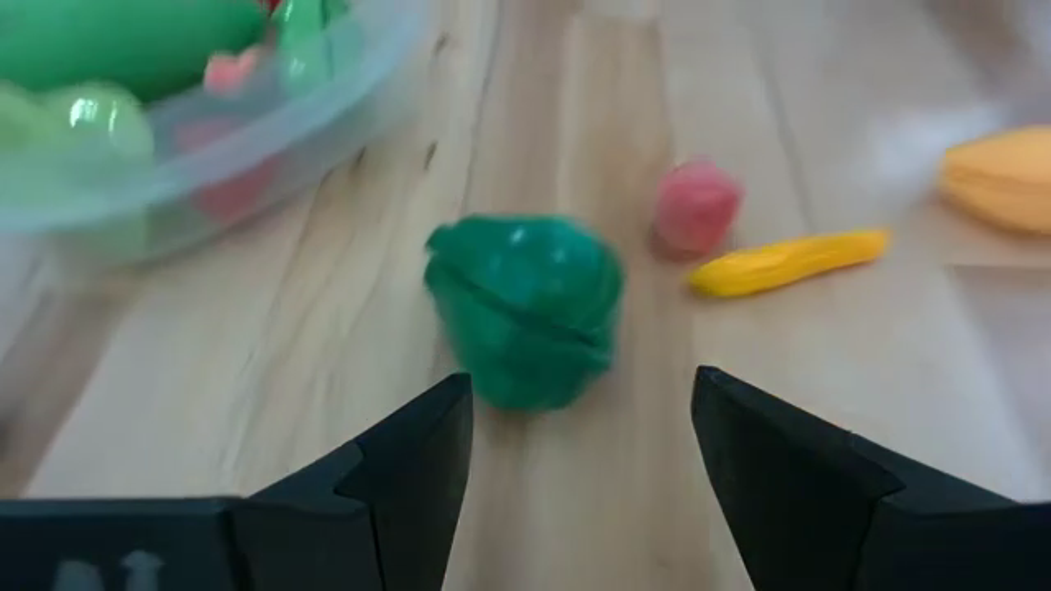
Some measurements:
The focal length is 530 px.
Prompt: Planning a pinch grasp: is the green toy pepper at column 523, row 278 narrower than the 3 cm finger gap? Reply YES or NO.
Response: NO

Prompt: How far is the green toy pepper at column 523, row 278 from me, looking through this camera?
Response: Around 0.12 m.

